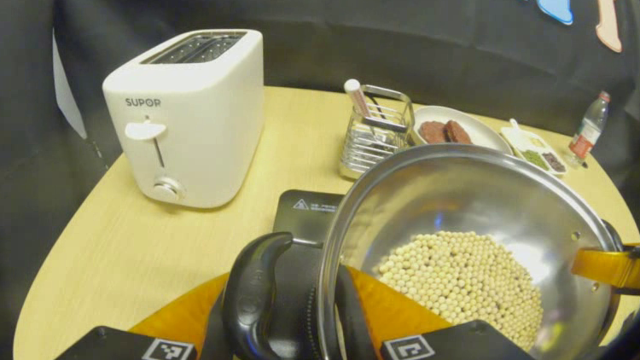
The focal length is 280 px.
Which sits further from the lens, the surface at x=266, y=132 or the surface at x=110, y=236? the surface at x=266, y=132
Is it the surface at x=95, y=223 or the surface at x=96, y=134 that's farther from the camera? the surface at x=96, y=134
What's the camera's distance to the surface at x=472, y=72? 50.5 centimetres
